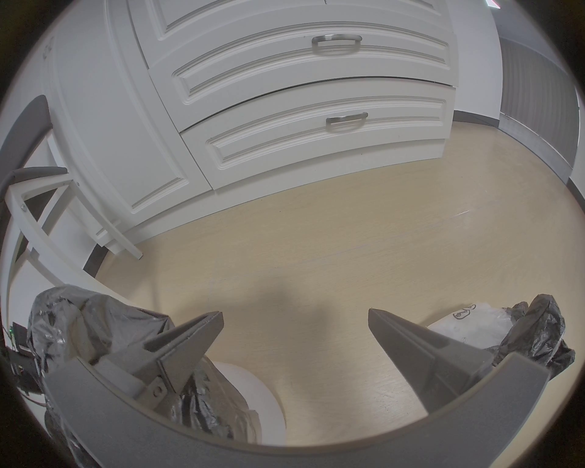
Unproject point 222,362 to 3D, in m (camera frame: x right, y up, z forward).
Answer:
(-0.116, -0.213, 0.204)

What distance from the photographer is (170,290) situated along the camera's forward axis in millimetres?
331

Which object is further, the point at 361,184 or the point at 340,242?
the point at 361,184

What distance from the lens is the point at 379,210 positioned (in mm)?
333

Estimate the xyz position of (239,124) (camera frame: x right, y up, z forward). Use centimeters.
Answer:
(-12.2, 25.4, 30.9)

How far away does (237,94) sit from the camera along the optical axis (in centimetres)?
25.7

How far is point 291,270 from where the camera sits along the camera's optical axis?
0.294 meters

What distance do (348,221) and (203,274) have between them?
35.6cm

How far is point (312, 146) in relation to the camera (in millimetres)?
373

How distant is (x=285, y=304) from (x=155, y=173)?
1.613 feet

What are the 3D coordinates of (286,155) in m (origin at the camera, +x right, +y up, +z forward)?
(-0.016, 0.203, 0.384)

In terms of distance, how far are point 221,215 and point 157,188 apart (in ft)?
0.735

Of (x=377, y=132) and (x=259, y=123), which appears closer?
(x=259, y=123)

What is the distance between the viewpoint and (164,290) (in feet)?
1.094

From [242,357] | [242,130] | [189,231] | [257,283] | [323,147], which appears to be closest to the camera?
[242,357]

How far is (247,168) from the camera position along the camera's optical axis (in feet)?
1.299

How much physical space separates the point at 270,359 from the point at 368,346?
0.145m

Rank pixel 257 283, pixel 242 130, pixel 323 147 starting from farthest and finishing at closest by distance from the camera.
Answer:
pixel 323 147
pixel 242 130
pixel 257 283

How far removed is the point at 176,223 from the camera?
504mm

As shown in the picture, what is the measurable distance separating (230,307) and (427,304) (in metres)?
0.338

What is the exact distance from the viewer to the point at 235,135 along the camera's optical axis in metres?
0.330

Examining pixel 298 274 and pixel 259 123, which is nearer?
pixel 298 274

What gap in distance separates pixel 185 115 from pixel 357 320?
1.737 ft
